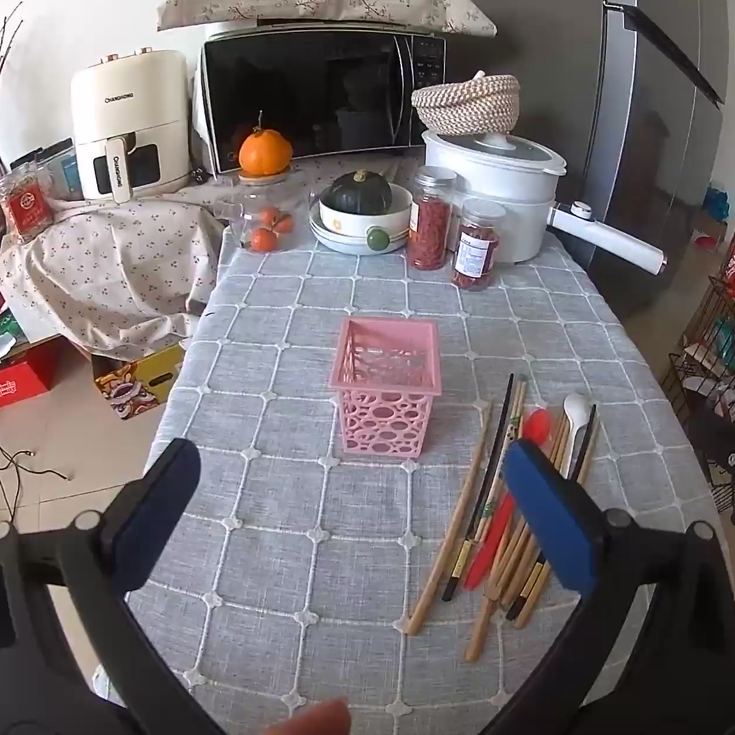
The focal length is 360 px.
Question: Find the dark squash in the camera frame (x right, y down, z forward) and report its coordinates in millimetres.
Answer: (22, -217, 510)

